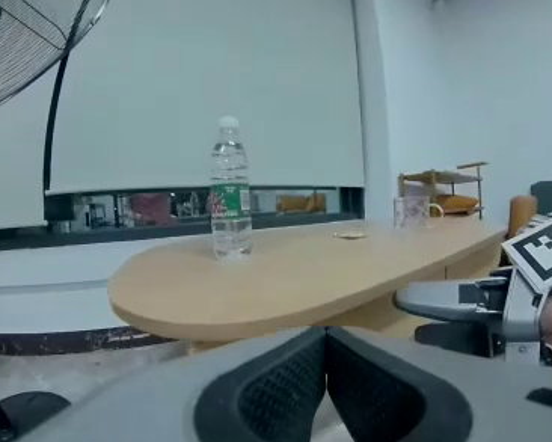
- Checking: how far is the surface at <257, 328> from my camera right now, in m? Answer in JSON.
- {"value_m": 0.173}
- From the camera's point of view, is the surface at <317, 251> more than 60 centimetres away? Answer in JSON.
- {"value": false}
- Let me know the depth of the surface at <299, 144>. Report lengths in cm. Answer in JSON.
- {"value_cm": 128.4}
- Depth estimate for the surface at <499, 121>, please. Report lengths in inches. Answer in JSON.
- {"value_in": 49.5}
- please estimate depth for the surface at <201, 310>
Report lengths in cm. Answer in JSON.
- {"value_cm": 19.6}
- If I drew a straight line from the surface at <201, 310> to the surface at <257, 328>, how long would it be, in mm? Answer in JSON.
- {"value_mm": 56}
